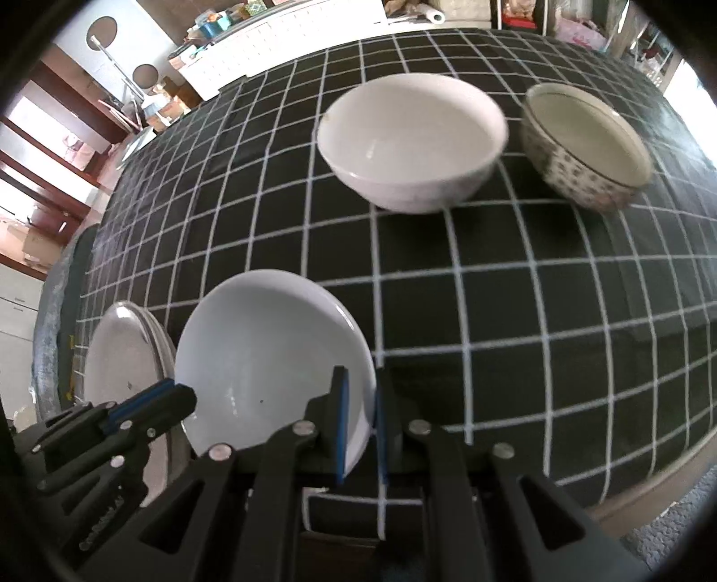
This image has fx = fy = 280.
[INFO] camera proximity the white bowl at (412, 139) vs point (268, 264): white bowl at (412, 139)
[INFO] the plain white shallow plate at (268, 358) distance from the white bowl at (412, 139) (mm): 174
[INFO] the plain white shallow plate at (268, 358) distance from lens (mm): 148
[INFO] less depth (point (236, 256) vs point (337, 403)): point (337, 403)
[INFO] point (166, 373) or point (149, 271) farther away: point (149, 271)
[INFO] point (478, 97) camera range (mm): 125
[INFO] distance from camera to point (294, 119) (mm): 240
